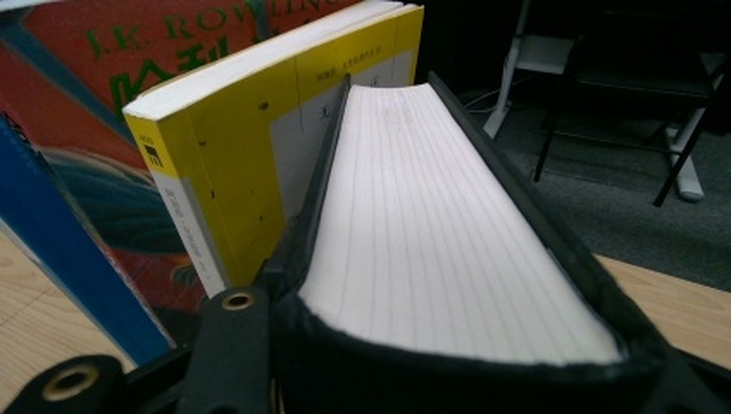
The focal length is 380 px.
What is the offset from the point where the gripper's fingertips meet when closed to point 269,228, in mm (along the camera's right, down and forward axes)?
(-50, 3, 52)

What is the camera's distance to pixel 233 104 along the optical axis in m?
0.12

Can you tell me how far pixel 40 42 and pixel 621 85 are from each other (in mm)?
1484

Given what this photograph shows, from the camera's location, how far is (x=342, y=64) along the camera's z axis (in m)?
0.16

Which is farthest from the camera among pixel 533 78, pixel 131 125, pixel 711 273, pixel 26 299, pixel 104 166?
pixel 533 78

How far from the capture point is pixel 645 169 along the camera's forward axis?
154.5 centimetres

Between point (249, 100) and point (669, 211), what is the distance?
168.7cm

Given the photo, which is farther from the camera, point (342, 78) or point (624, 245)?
point (624, 245)

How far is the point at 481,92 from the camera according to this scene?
2.02 meters

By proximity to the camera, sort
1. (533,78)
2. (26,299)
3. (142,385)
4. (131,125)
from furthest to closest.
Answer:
(533,78)
(26,299)
(131,125)
(142,385)

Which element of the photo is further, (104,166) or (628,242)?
(628,242)

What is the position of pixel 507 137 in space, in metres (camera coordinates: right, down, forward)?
(0.670, -0.327, 1.753)

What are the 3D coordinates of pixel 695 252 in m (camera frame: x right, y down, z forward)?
(1.077, 0.149, 1.210)

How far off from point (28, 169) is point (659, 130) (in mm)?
2056

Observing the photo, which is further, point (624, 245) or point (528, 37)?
point (528, 37)

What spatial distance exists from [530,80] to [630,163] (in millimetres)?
637

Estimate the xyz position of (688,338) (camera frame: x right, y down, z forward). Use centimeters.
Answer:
(25.2, 10.3, 29.0)

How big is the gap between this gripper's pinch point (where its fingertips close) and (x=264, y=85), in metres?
0.07

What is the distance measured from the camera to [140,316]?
0.798 ft

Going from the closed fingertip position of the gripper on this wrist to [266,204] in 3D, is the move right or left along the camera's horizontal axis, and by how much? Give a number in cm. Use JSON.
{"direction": "left", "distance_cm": 5.0}

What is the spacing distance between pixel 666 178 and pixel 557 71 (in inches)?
24.46

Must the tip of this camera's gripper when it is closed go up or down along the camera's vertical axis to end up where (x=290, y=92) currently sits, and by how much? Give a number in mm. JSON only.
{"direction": "up", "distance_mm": 50}

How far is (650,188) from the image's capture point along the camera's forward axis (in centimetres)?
145.1

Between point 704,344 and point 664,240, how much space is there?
122.5cm

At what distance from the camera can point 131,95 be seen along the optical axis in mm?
145

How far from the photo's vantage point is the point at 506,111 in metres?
1.85

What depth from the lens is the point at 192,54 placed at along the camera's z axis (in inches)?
6.00
